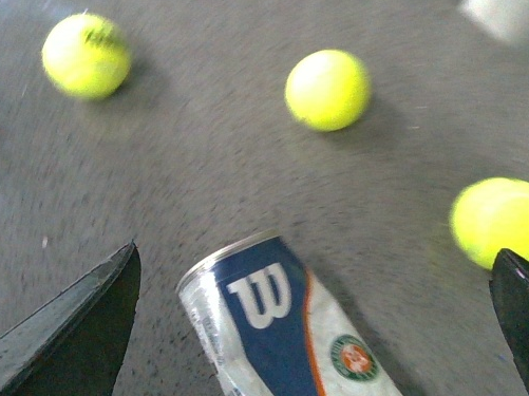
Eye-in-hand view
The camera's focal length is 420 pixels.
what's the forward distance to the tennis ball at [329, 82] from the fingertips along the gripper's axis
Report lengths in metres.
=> 0.240 m
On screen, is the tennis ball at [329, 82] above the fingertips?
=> yes
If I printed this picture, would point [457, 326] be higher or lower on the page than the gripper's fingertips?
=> lower
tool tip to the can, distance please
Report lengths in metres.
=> 0.142 m
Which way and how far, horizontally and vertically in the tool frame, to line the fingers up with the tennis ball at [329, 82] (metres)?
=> right by 0.034 m, then down by 0.039 m
